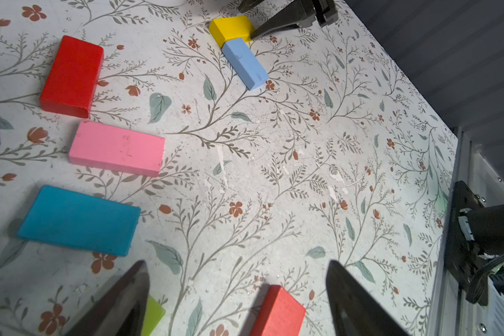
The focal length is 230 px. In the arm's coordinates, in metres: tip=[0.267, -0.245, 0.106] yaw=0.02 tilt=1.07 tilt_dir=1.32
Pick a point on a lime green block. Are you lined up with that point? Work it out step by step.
Lime green block: at (152, 315)
Spot straight below the gripper: (181, 278)
Gap right in the picture ~ -0.019 m
Gap up in the picture ~ -0.019 m
Picture right, in the arm's axes = (cos(yaw), sin(yaw)) = (cos(0.02), sin(0.02)) = (1.000, 0.020)
Picture up, in the arm's axes = (-sin(yaw), cos(yaw)) = (-0.020, 1.000)
Move = gap right * picture right + gap up * picture up = -0.019 * (1.000, 0.020) + (-0.019) * (-0.020, 1.000) = (-0.019, -0.019) m
Target = tip + move = (0.267, -0.245) + (-0.019, -0.019) = (0.248, -0.264) m
Distance to move = sqrt((-0.019)**2 + (-0.019)**2) = 0.027 m
Lined up (within 0.02 m)? 0.027 >= 0.02, so no
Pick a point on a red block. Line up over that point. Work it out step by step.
Red block: at (71, 77)
Spot straight below the gripper: (181, 278)
Gap right in the picture ~ -0.105 m
Gap up in the picture ~ 0.125 m
Picture right, in the arm's axes = (cos(yaw), sin(yaw)) = (cos(0.02), sin(0.02)) = (1.000, 0.020)
Picture up, in the arm's axes = (-sin(yaw), cos(yaw)) = (-0.020, 1.000)
Move = gap right * picture right + gap up * picture up = -0.105 * (1.000, 0.020) + 0.125 * (-0.020, 1.000) = (-0.107, 0.123) m
Target = tip + move = (0.267, -0.245) + (-0.107, 0.123) = (0.160, -0.122) m
Distance to move = sqrt((-0.107)**2 + 0.123**2) = 0.163 m
Lined up before the move (within 0.02 m)? 0.163 >= 0.02, so no
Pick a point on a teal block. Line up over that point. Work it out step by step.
Teal block: at (78, 220)
Spot straight below the gripper: (181, 278)
Gap right in the picture ~ -0.071 m
Gap up in the picture ~ 0.028 m
Picture right, in the arm's axes = (cos(yaw), sin(yaw)) = (cos(0.02), sin(0.02)) = (1.000, 0.020)
Picture up, in the arm's axes = (-sin(yaw), cos(yaw)) = (-0.020, 1.000)
Move = gap right * picture right + gap up * picture up = -0.071 * (1.000, 0.020) + 0.028 * (-0.020, 1.000) = (-0.072, 0.027) m
Target = tip + move = (0.267, -0.245) + (-0.072, 0.027) = (0.195, -0.218) m
Distance to move = sqrt((-0.072)**2 + 0.027**2) = 0.077 m
Lined up before the move (within 0.02 m)? 0.077 >= 0.02, so no
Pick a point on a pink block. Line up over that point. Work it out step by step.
Pink block: at (117, 148)
Spot straight below the gripper: (181, 278)
Gap right in the picture ~ -0.061 m
Gap up in the picture ~ 0.078 m
Picture right, in the arm's axes = (cos(yaw), sin(yaw)) = (cos(0.02), sin(0.02)) = (1.000, 0.020)
Picture up, in the arm's axes = (-sin(yaw), cos(yaw)) = (-0.020, 1.000)
Move = gap right * picture right + gap up * picture up = -0.061 * (1.000, 0.020) + 0.078 * (-0.020, 1.000) = (-0.063, 0.077) m
Target = tip + move = (0.267, -0.245) + (-0.063, 0.077) = (0.204, -0.168) m
Distance to move = sqrt((-0.063)**2 + 0.077**2) = 0.099 m
Lined up before the move (within 0.02 m)? 0.099 >= 0.02, so no
